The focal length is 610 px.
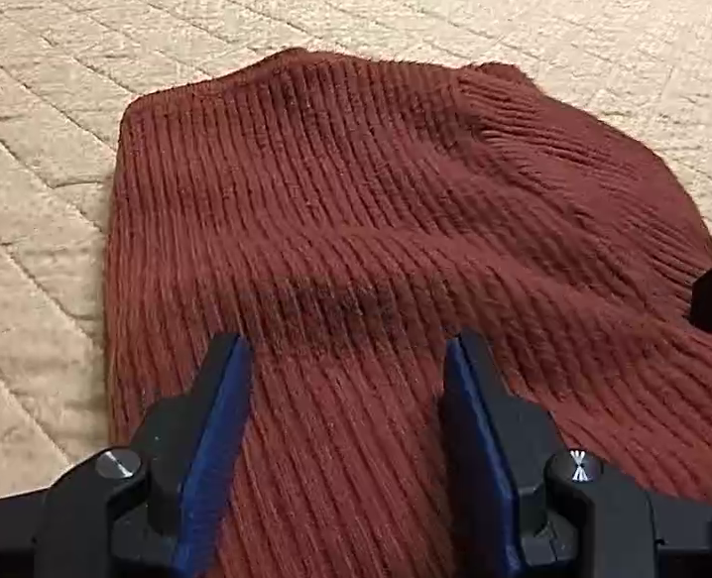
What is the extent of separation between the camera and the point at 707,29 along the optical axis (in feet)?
1.131

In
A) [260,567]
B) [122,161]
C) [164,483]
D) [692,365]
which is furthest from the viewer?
[122,161]

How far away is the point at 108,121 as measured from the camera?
241 mm

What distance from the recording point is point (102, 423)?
0.163 meters

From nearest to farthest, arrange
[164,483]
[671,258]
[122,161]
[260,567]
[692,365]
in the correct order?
[164,483]
[260,567]
[692,365]
[671,258]
[122,161]

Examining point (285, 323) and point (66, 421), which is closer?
point (285, 323)

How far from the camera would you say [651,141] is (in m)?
0.258

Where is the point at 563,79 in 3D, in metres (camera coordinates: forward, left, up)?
(0.283, -0.107, 0.103)

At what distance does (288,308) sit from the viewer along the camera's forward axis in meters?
0.143

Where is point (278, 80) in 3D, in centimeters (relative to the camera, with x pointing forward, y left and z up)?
(20.6, 2.8, 7.3)

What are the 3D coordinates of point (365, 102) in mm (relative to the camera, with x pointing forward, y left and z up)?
(202, -3, 63)

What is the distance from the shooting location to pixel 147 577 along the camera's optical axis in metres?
0.071

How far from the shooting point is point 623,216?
167 mm

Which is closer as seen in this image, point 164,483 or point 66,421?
point 164,483

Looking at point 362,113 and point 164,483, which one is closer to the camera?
point 164,483

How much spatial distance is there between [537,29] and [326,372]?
0.268m

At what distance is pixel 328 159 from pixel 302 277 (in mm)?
55

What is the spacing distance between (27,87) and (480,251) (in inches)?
9.09

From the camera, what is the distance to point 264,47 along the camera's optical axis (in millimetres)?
282

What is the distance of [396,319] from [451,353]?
2.8 centimetres

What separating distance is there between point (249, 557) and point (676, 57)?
350 millimetres

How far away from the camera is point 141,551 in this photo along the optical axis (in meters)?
0.072

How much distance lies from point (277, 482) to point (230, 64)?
0.707 feet
